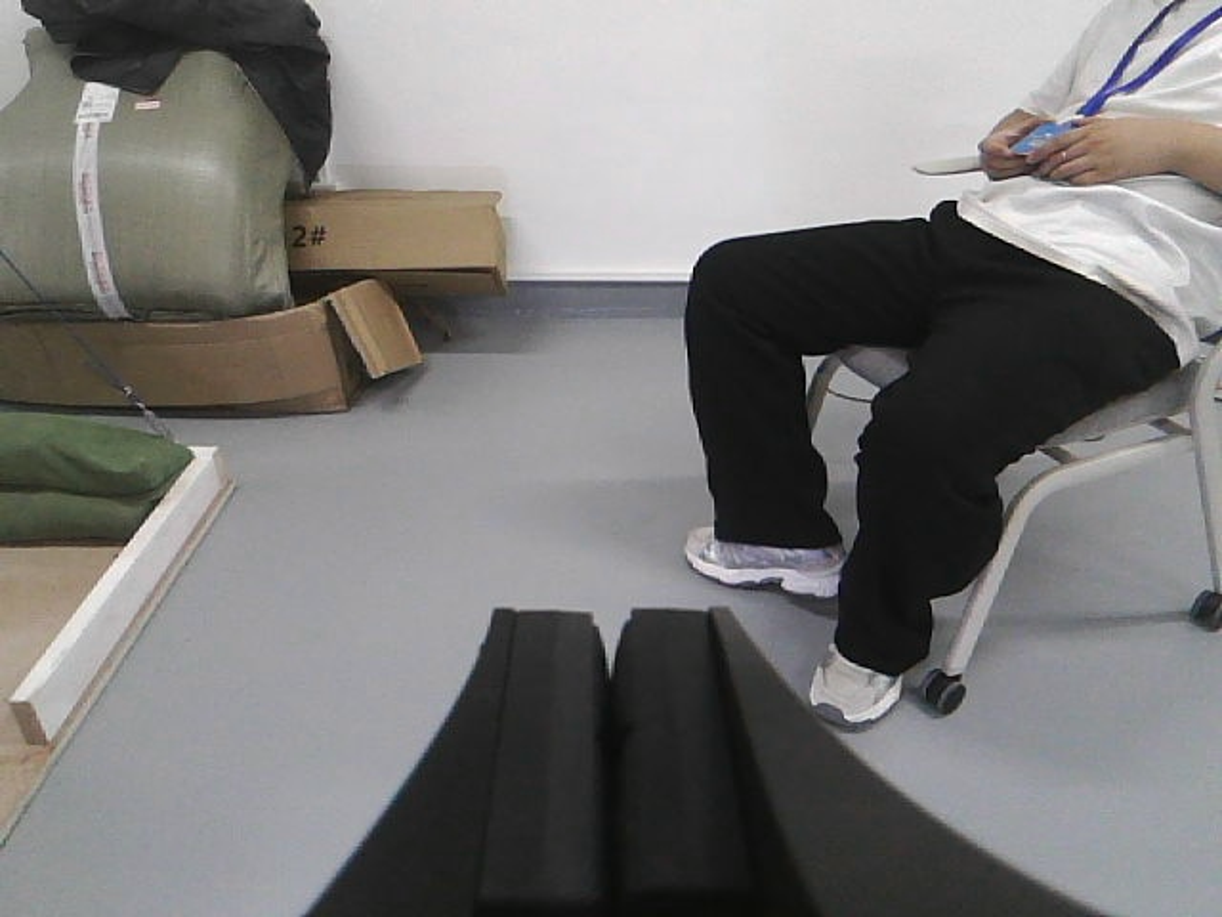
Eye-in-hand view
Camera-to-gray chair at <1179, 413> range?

Looks like 126.7 cm.

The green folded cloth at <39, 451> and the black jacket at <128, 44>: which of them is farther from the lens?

The black jacket is further away.

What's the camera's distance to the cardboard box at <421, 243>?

Its depth is about 216.9 cm.

